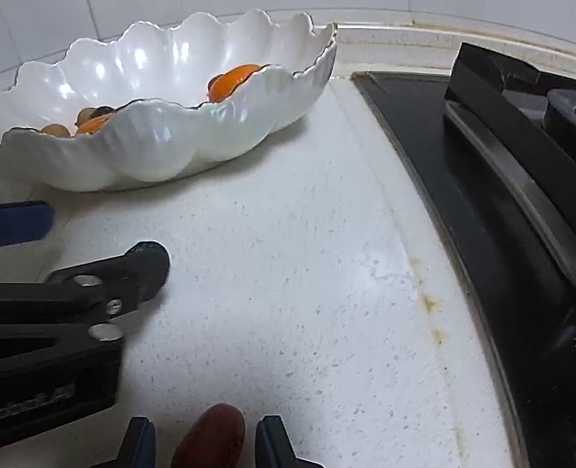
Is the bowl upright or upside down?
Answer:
The bowl is upright.
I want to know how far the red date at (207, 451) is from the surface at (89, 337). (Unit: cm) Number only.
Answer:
5.2
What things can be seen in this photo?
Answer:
There is a white scalloped bowl holding orange and brown items, a reddish-brown object between the gripper's tips, a black hob, a pale countertop, a tiled wall and parts of a black gripper.
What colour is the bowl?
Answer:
The bowl is white.
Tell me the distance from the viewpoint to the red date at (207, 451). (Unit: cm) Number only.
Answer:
10.8
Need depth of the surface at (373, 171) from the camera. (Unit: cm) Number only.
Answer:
25.3
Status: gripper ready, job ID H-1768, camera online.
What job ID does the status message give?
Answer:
H-1768
